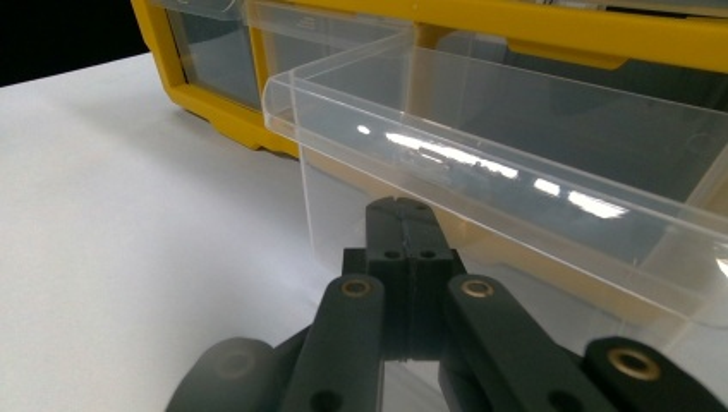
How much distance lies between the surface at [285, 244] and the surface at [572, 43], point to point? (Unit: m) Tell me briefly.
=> roughly 0.161 metres
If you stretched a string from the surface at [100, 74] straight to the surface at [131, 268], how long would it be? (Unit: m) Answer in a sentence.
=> It's about 0.352 metres.
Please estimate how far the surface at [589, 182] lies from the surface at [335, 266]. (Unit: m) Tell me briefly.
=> Roughly 0.133 metres in a straight line.
